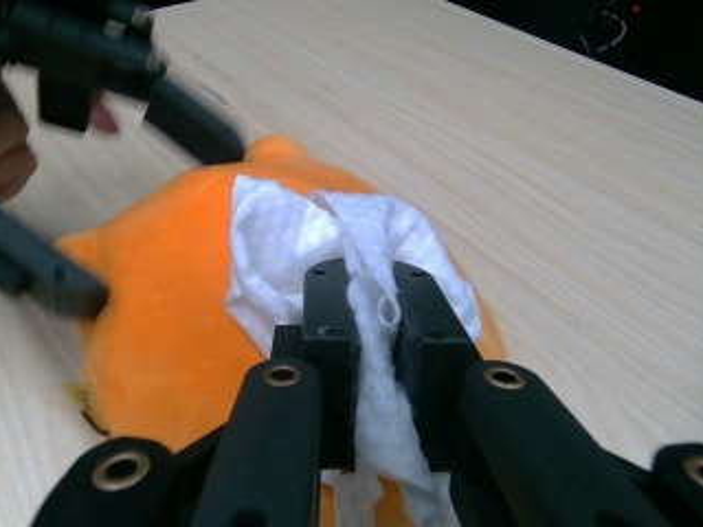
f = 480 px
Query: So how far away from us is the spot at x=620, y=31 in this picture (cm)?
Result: 164.9
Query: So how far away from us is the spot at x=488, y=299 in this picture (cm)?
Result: 25.4
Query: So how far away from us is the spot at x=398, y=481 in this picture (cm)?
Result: 8.2
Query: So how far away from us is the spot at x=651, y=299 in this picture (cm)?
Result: 26.7
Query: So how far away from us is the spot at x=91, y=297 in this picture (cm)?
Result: 10.7
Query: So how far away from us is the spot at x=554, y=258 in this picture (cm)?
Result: 28.1
